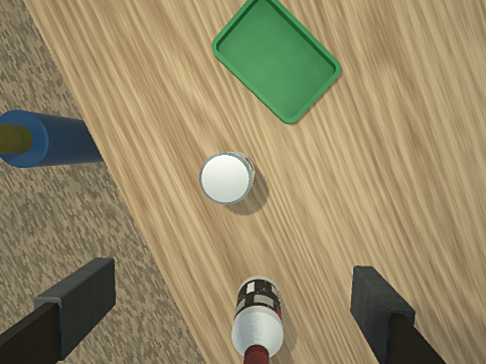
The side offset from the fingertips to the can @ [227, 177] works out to 1.1 in to the left.
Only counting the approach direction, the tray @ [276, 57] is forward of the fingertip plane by 14.4 in.
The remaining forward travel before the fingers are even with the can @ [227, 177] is 9.7 in.
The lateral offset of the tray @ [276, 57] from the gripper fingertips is 1.4 in to the right.
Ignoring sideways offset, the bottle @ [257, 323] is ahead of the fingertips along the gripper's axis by 9.3 in.
